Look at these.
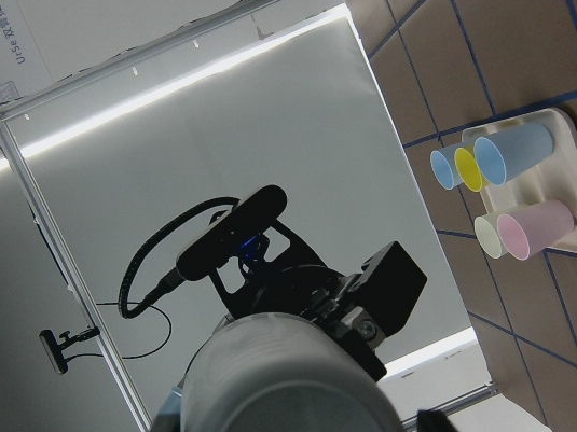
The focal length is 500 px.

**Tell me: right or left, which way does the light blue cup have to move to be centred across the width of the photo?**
left

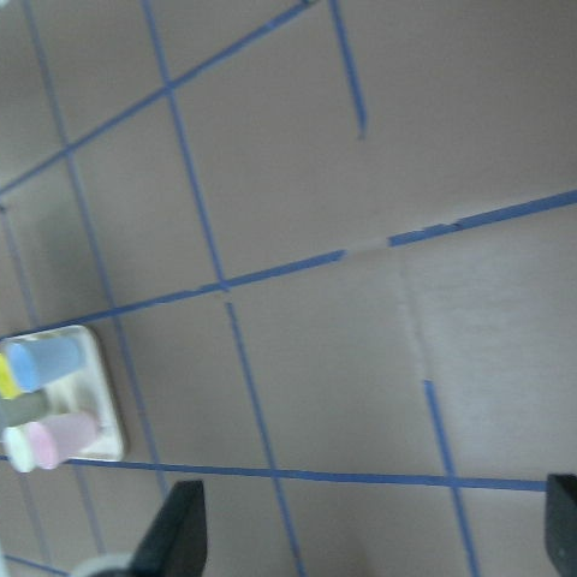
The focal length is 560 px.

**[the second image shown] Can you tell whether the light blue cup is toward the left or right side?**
left

